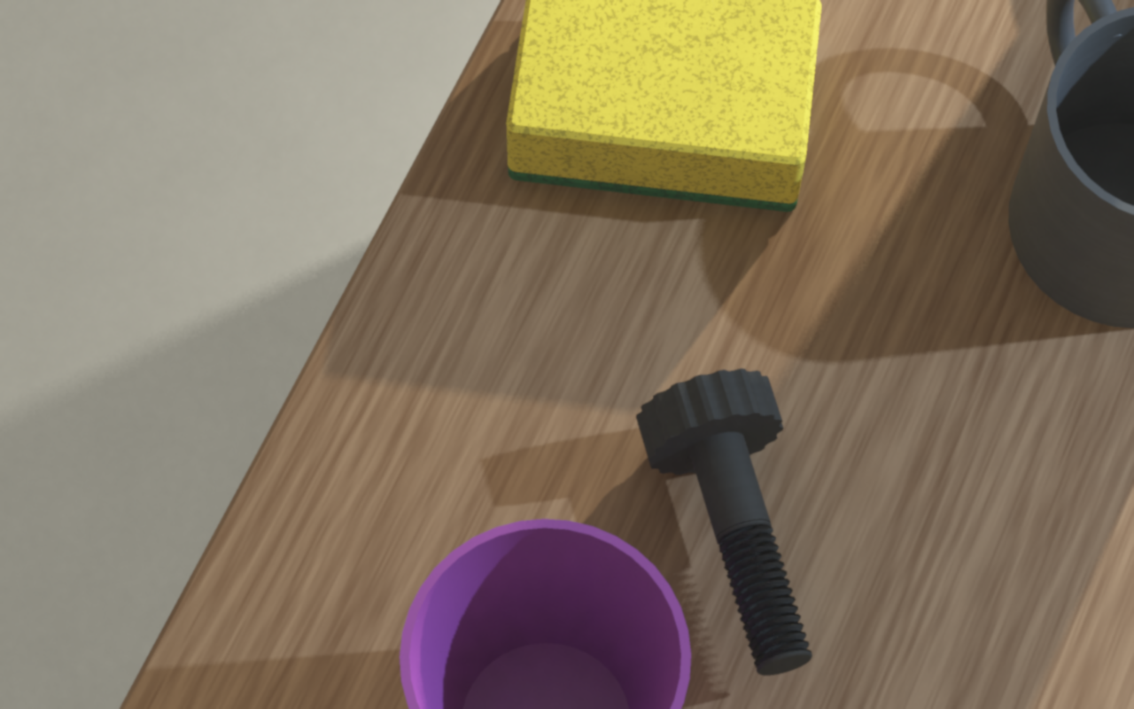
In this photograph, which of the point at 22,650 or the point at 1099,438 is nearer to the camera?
the point at 1099,438

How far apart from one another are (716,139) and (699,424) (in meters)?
0.11

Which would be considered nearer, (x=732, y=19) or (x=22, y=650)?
(x=732, y=19)

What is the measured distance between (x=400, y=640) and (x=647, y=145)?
0.638 feet

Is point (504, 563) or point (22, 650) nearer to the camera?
point (504, 563)

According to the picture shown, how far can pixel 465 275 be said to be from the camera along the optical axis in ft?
3.11

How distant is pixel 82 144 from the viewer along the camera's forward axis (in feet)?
6.42

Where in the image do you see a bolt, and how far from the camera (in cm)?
(718, 455), 88.3 cm

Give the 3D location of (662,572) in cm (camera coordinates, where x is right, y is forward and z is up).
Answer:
(3.3, 90.1, -7.5)

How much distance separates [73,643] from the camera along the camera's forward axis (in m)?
1.80

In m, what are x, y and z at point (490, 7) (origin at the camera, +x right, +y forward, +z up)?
(-0.059, 2.006, 0.266)

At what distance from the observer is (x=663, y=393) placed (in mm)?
884

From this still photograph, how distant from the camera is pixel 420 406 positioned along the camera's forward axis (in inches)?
36.46

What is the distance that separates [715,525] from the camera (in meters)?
0.88

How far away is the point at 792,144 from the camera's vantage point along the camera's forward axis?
925 mm

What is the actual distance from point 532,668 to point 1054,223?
237 mm

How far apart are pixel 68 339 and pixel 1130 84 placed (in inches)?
43.53

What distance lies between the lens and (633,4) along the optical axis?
948 mm
